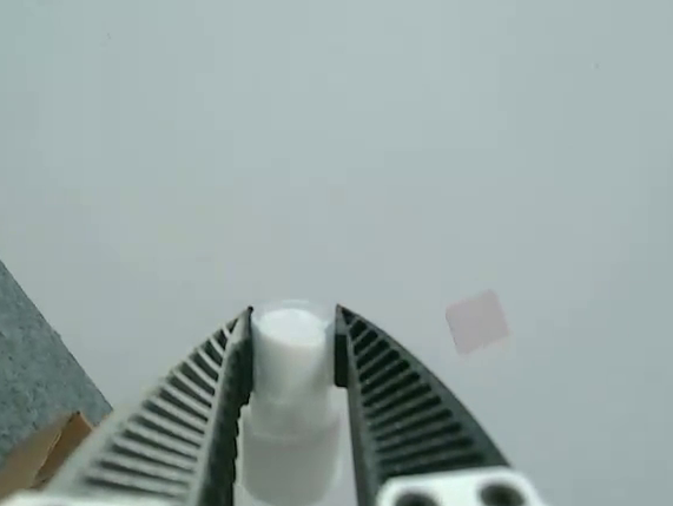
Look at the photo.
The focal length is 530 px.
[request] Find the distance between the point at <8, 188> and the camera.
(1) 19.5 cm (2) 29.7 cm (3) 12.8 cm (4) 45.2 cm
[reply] 4
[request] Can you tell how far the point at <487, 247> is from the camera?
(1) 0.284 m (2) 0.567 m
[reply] 2
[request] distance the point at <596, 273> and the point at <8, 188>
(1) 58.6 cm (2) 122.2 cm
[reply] 1
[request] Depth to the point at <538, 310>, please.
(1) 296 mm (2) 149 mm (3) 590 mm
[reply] 3
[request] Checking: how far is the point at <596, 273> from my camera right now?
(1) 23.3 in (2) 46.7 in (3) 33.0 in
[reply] 1
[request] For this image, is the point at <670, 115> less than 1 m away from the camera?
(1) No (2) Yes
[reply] 2
